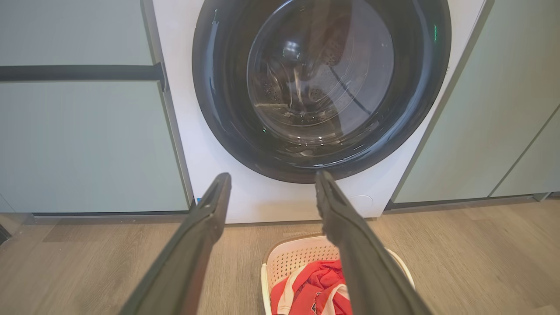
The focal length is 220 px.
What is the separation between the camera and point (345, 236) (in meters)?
0.08

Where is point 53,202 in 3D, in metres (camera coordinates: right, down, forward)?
(-0.629, 0.142, 0.569)

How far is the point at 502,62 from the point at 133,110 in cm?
84.2

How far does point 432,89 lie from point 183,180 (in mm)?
610

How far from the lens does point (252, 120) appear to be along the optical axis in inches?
18.51

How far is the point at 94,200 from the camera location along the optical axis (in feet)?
1.90

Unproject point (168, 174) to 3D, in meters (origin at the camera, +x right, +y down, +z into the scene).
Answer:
(-0.281, 0.058, 0.546)

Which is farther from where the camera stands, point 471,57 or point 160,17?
point 471,57

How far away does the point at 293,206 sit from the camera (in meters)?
0.65

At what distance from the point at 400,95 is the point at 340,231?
453mm

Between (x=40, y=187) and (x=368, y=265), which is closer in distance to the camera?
(x=368, y=265)

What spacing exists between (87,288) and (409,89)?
2.975 ft

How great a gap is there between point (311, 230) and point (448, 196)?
19.99 inches

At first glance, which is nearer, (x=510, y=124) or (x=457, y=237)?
(x=510, y=124)

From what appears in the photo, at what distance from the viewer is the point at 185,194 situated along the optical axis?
1.952 feet

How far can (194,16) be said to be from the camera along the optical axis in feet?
1.15

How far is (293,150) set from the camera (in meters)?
0.51

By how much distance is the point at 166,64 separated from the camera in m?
0.39

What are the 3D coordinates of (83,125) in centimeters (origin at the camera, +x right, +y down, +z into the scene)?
(-41.8, -5.7, 44.5)

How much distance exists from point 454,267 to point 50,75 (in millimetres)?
1112

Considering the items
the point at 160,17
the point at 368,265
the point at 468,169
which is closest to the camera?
the point at 368,265

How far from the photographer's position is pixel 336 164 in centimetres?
51.6

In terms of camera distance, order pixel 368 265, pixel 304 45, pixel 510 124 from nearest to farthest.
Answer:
1. pixel 368 265
2. pixel 304 45
3. pixel 510 124
